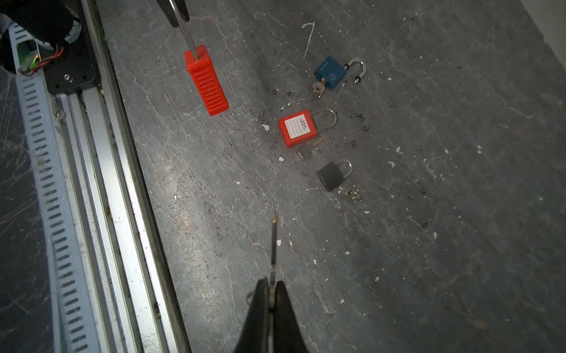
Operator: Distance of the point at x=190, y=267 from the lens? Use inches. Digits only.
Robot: 10.6
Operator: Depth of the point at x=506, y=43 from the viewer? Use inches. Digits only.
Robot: 13.4
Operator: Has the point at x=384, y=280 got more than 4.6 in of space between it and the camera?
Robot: Yes.
